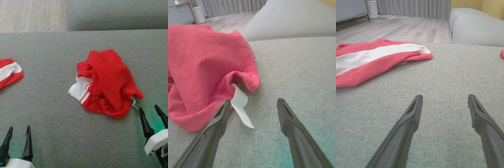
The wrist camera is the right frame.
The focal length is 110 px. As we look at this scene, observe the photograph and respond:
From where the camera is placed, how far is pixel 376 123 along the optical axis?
0.16 meters

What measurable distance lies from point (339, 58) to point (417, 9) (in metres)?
3.67

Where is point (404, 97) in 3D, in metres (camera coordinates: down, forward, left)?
(0.021, 0.185, 0.023)

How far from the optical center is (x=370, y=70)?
8.72 inches

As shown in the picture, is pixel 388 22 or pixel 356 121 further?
pixel 388 22

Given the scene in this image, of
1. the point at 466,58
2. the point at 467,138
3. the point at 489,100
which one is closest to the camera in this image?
the point at 467,138

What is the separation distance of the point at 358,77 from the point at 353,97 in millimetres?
36

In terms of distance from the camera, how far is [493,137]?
0.185ft

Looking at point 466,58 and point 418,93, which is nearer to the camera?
point 418,93

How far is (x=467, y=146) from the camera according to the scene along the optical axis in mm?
120

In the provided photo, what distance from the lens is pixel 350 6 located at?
7.042 feet

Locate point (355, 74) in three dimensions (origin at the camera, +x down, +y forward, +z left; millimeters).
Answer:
(-15, 215, 105)

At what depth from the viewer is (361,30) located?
2040 mm

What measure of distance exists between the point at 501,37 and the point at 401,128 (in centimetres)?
70.2

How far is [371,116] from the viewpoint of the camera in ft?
0.55

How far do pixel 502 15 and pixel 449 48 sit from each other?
1.55m

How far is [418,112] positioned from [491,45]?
0.60 meters

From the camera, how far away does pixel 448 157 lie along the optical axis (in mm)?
116

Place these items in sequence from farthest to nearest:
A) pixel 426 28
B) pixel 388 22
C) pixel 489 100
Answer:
pixel 388 22
pixel 426 28
pixel 489 100

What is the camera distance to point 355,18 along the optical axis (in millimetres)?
2723

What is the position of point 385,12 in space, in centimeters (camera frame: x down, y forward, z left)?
(-203.4, 352.6, 93.8)

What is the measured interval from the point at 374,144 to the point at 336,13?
2376mm

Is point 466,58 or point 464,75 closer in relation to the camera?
point 464,75
